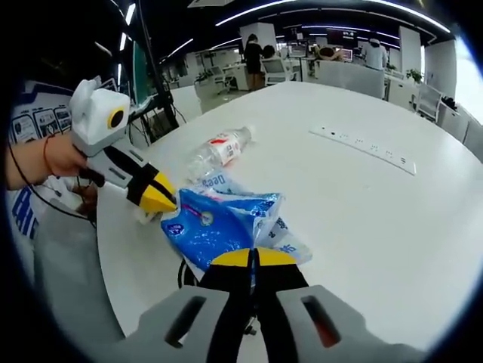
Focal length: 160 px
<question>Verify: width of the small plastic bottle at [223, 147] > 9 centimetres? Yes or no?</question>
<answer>No</answer>
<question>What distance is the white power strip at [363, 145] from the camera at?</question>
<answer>About 29.8 centimetres</answer>
